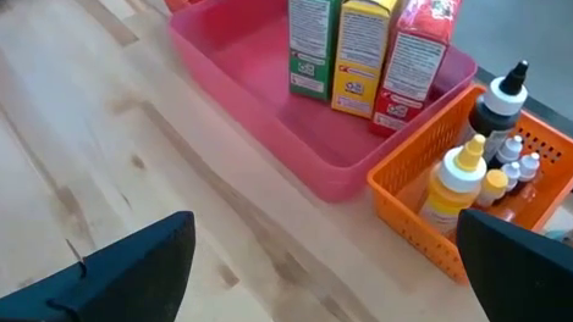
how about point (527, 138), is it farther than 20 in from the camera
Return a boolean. False
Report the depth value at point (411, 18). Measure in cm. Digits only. 29.9
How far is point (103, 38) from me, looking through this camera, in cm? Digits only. 49.2
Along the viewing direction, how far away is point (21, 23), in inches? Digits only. 20.2
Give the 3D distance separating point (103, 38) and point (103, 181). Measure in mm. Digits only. 218
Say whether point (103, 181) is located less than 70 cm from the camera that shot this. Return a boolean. True
